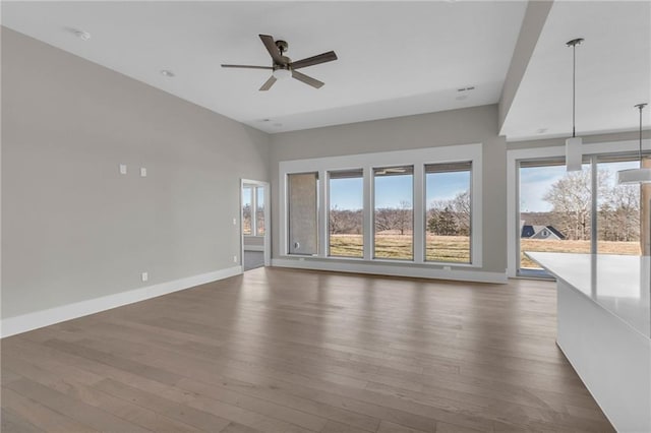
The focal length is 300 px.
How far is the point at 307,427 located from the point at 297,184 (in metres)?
5.98

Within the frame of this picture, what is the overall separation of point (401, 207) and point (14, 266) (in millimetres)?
5940

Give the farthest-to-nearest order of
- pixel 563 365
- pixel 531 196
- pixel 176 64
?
pixel 531 196, pixel 176 64, pixel 563 365

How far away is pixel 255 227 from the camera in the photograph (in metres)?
10.4

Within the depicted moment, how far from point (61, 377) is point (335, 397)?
7.22 ft

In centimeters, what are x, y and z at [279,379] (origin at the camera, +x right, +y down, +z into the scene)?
(-36, 127, 231)

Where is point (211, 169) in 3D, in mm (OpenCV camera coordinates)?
(-2235, -924, 5824)

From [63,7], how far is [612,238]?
8.50 metres

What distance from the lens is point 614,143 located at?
5.38 metres

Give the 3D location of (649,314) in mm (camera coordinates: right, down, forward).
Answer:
(1251, 379, 1151)

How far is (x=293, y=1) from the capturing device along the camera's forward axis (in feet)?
9.14

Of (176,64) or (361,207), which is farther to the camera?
(361,207)

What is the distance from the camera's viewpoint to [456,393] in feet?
6.94

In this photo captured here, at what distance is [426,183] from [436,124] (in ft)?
3.87

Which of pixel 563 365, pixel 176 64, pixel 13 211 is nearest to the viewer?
pixel 563 365

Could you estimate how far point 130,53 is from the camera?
371cm

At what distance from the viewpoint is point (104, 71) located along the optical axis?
408 cm

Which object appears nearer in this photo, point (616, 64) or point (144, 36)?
point (616, 64)

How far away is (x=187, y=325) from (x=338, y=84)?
393 centimetres

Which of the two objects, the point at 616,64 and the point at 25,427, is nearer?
the point at 25,427

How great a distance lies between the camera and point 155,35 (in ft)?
10.9

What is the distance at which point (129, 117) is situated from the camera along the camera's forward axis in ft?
14.5

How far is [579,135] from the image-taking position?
550 centimetres
